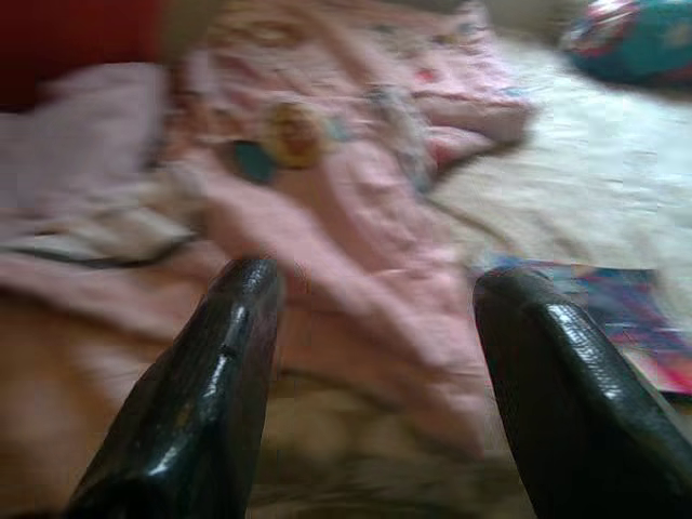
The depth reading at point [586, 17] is 111.0 centimeters.
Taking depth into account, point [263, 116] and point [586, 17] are 110.7 centimeters apart.
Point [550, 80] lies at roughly 104.7 centimeters from the camera.
